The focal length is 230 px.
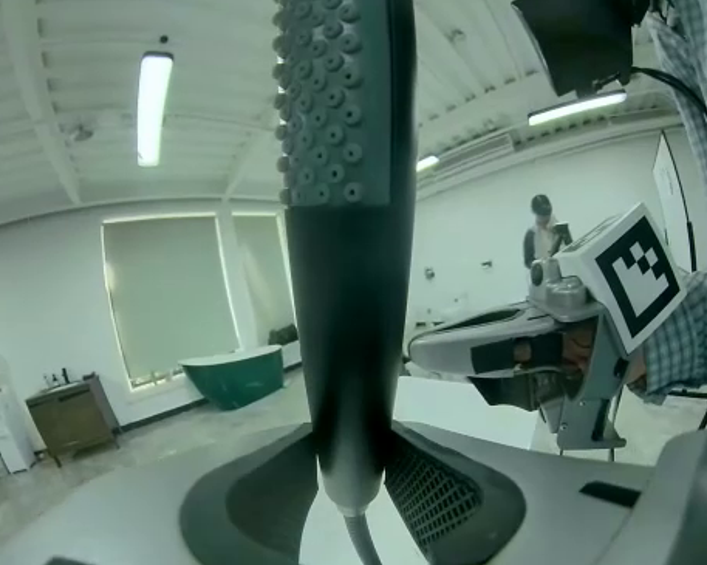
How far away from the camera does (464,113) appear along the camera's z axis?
2.22m

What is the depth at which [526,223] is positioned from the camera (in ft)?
10.48

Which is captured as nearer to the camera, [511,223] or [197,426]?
[197,426]

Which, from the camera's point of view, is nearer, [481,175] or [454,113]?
[454,113]

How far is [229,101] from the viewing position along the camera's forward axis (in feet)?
5.44

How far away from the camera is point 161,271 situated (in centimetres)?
256.2

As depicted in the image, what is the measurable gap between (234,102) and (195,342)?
2.90 m

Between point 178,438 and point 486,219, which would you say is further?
point 486,219

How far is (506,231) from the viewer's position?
3.43m

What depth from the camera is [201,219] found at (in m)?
3.03

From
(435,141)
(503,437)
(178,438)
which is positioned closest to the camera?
(503,437)

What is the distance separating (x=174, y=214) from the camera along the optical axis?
2.71 meters

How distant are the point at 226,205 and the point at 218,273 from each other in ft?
3.51

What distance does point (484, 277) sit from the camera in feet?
12.55

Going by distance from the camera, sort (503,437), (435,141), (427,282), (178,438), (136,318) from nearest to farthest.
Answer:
(503,437) < (178,438) < (136,318) < (435,141) < (427,282)

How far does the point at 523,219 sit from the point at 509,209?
0.27 metres

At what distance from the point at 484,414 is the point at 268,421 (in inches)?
79.95

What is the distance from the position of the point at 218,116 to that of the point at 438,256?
403.8cm

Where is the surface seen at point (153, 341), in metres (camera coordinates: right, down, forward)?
(-2.569, 0.716, 2.367)

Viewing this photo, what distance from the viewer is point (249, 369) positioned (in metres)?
2.44

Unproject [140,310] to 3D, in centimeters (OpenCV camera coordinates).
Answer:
(-270.3, 30.4, 229.9)

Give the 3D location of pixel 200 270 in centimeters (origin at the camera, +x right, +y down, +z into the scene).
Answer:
(-216.1, -20.7, 293.8)

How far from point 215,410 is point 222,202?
2.96 m
